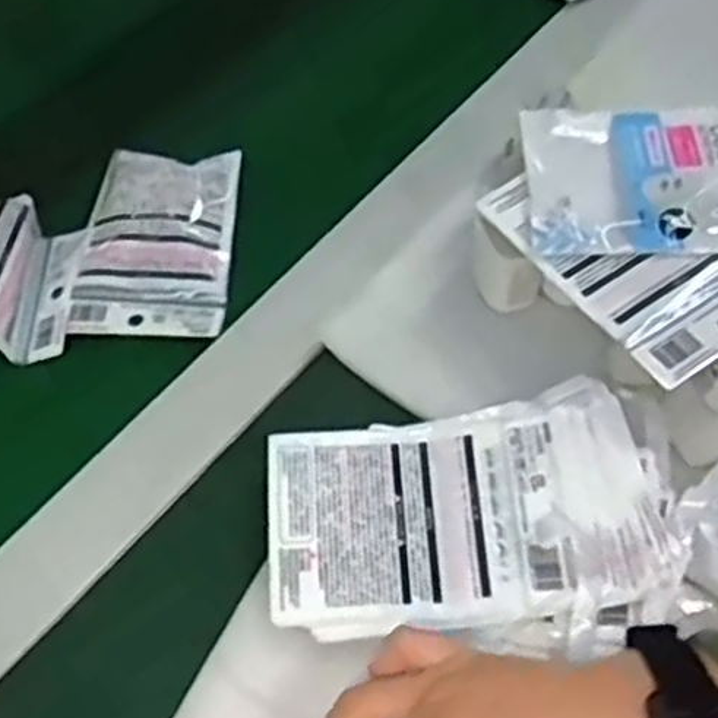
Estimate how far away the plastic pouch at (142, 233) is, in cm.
58.2
